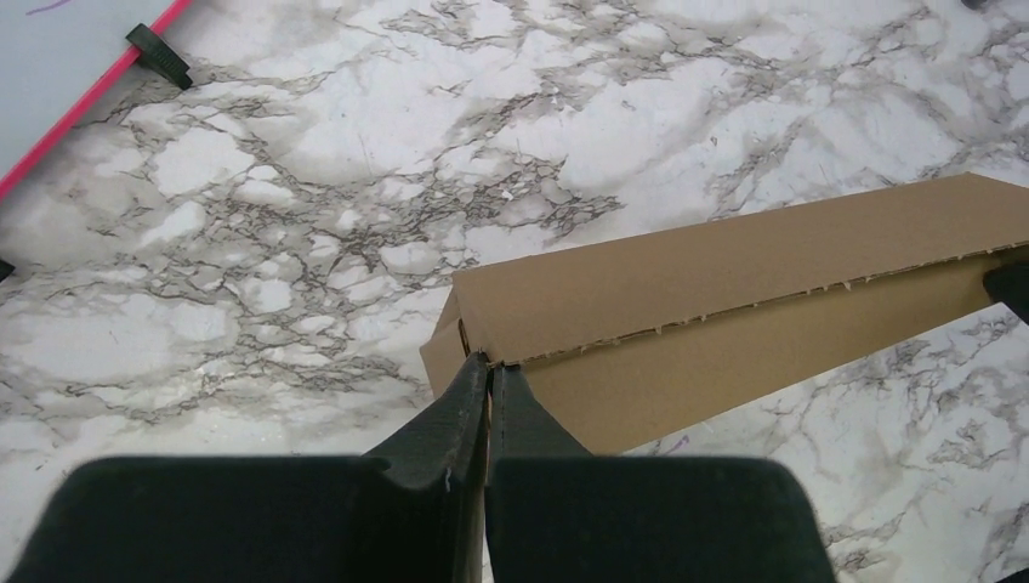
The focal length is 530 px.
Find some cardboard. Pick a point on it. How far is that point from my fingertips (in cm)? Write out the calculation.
Where the fingertips would meet: at (493, 364), depth ≈ 14.9 cm
Cardboard: at (663, 324), depth ≈ 16.6 cm
Forward = object depth - fingertip depth = 16.6 - 14.9 = 1.7 cm
Right of the fingertips ≈ 5.3 cm
Down from the fingertips ≈ -1.0 cm
Straight-line distance = √(forward² + right² + down²) = √(1.7² + 5.3² + (-1.0)²) = 5.7 cm
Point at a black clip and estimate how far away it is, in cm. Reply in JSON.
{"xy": [159, 57], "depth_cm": 30.9}
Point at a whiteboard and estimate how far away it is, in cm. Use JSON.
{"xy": [66, 55], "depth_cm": 28.7}
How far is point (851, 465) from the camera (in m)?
0.42
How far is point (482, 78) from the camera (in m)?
0.39
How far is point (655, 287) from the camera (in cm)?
18.4
